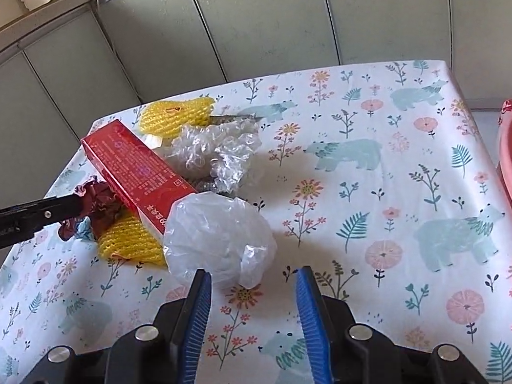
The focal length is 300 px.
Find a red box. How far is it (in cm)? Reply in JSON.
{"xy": [144, 182], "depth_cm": 21.5}
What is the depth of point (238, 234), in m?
0.156
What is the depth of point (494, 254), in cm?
13.4
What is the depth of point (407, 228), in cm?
17.5
